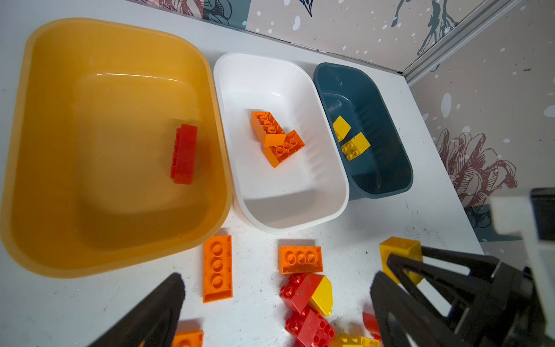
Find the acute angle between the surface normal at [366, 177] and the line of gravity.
around 1 degree
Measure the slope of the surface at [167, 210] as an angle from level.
around 1 degree
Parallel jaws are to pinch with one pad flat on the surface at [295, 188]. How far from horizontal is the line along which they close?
around 89 degrees
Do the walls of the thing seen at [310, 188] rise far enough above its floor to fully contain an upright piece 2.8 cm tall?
yes
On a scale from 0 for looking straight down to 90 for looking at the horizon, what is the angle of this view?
around 32 degrees
